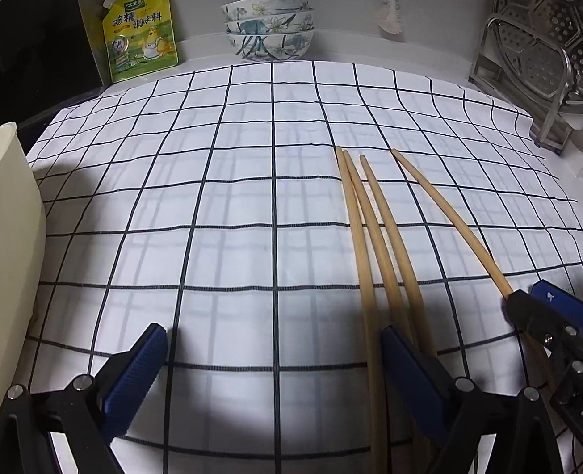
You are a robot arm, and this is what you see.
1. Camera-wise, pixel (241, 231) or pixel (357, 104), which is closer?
Pixel (241, 231).
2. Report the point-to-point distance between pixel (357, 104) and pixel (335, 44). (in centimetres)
21.8cm.
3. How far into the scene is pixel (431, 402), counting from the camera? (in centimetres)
6.4cm.
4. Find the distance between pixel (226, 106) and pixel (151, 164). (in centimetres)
9.8cm.
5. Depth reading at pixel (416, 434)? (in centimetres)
8.6cm.
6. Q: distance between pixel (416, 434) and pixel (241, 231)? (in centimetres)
13.6cm.
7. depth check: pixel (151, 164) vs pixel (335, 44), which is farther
Pixel (335, 44).
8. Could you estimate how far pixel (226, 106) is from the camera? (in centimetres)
23.8cm.
